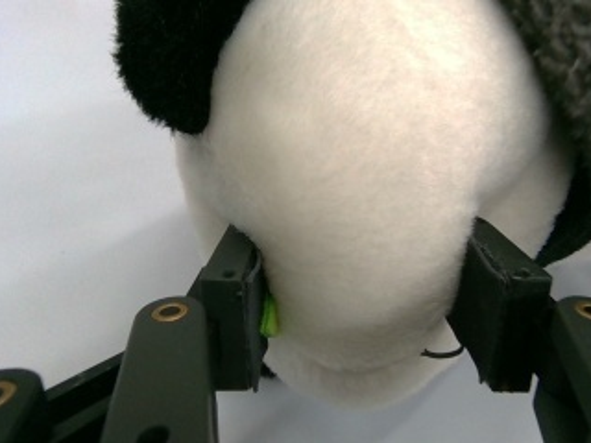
Relative to the camera, is pixel (272, 416) farther off than pixel (359, 52)? (Y/N) -> Y
Is pixel (163, 115) in front of pixel (43, 143), as seen from the camera? (Y/N) -> Y
Let me know how far beyond pixel (422, 141) pixel (449, 388) sits along the viewing direction. (in mm) No need to be exact. Spell it out. -> eighty-six millimetres
Measure pixel (163, 115) to pixel (226, 233), straight line. (in mm) No need to be exact. Spell it out. -> twenty-eight millimetres
Estimate depth: pixel (226, 233). (in mm) No need to be exact. Spell it out. -> ninety-two millimetres
